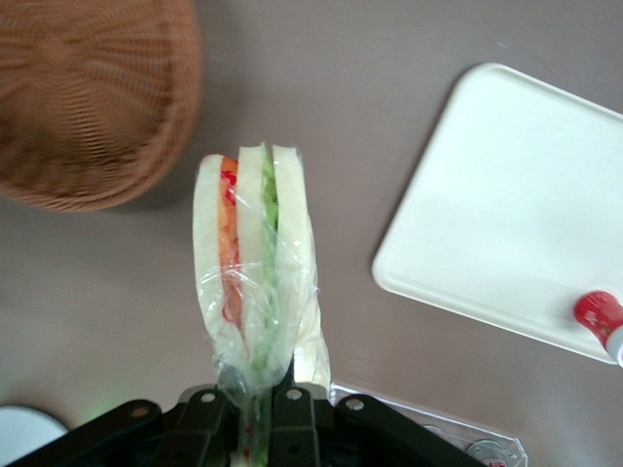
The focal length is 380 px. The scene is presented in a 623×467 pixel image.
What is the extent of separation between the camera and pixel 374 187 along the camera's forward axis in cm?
41.8

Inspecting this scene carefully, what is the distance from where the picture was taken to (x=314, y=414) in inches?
4.30

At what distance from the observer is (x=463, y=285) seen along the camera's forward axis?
46.3 centimetres

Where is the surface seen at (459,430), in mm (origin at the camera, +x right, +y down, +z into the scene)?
(219, 289, 564)

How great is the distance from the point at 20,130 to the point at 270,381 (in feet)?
1.397

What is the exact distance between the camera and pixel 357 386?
0.538 metres

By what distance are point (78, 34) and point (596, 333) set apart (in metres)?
0.644

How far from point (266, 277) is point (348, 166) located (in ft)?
0.987

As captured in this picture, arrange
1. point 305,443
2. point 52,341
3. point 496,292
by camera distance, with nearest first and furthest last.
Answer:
1. point 305,443
2. point 496,292
3. point 52,341

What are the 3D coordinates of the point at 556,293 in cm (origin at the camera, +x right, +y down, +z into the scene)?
(30.0, 6.8, 46.4)

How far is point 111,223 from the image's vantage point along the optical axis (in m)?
0.445

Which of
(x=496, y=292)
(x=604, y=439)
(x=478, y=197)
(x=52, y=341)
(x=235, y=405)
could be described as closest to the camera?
(x=235, y=405)

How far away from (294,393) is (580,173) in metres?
0.426

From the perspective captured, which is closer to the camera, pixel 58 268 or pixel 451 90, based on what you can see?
pixel 451 90

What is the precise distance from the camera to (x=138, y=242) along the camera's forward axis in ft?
1.490

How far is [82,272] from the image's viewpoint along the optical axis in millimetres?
474

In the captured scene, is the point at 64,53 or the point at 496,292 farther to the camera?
the point at 496,292

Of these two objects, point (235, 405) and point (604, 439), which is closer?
point (235, 405)

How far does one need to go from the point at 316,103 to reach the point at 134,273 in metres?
0.305

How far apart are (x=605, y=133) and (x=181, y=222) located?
467mm

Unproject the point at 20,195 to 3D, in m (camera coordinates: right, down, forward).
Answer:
(-0.291, -0.043, 0.373)

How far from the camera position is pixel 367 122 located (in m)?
0.390

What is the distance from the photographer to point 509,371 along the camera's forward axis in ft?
1.697
